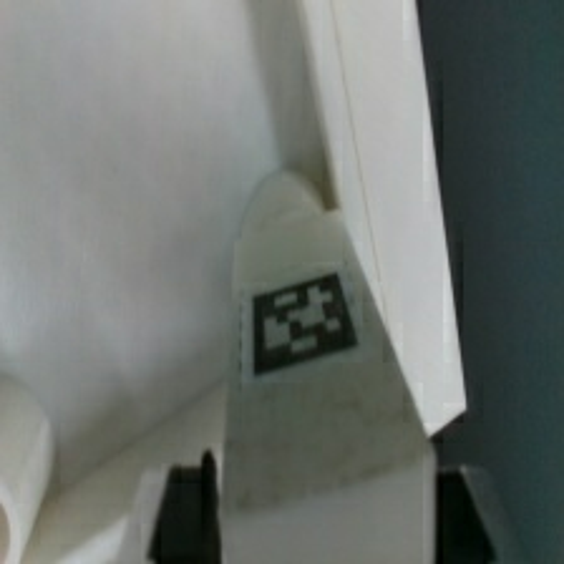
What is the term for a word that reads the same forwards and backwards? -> A palindrome
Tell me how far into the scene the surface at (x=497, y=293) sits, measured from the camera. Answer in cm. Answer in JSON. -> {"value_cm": 16.0}
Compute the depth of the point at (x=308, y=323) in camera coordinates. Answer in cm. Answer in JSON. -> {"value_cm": 8.6}
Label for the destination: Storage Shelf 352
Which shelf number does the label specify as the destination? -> The label specifies shelf number 352.
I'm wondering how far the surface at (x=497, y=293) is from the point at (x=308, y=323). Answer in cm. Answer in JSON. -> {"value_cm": 10.8}
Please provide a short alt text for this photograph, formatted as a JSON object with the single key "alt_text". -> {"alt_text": "Close-up view of a pale object bearing a black-and-white square marker, beside white surfaces and a dark area"}
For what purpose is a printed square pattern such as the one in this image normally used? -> Visual identification and position tracking by cameras
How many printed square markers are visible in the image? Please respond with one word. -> One
